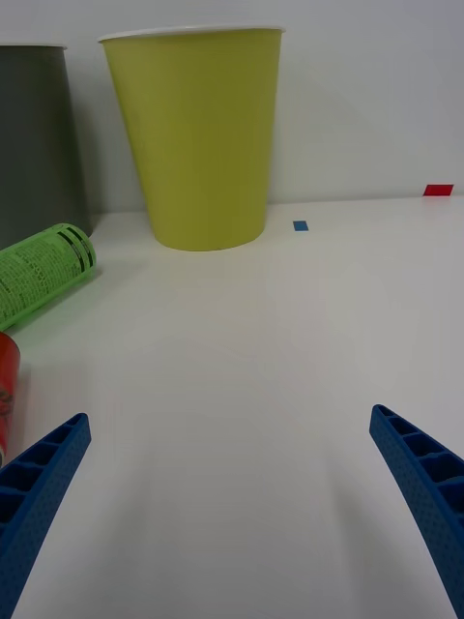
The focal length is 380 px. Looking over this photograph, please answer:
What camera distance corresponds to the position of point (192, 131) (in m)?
0.396

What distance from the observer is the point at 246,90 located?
15.20 inches

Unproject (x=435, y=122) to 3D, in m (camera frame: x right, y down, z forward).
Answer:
(0.308, -0.283, 0.565)

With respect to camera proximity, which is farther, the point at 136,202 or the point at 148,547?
the point at 136,202

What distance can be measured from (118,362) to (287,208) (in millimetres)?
405

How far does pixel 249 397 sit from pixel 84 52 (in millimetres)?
525

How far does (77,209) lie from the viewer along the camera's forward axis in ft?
1.700

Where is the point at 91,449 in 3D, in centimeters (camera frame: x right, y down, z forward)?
(-8.8, 8.8, 23.8)

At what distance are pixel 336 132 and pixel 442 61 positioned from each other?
16.0 cm

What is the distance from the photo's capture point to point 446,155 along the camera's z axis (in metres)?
0.591

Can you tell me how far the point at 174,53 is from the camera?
0.351 meters

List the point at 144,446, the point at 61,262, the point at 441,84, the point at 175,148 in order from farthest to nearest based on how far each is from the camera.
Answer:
the point at 441,84
the point at 175,148
the point at 61,262
the point at 144,446

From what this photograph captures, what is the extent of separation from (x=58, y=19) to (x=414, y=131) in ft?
1.713

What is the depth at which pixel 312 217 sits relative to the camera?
0.567m

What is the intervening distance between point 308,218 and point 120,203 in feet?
1.018

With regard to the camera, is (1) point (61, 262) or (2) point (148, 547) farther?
(1) point (61, 262)

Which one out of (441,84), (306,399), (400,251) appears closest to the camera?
(306,399)

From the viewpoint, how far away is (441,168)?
0.603 m

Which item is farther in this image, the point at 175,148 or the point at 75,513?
the point at 175,148

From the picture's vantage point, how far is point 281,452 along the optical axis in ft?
0.756

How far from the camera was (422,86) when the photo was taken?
53.8 centimetres

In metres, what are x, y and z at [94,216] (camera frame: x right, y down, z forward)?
(-0.225, -0.156, 0.624)

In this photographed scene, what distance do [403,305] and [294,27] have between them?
0.405m
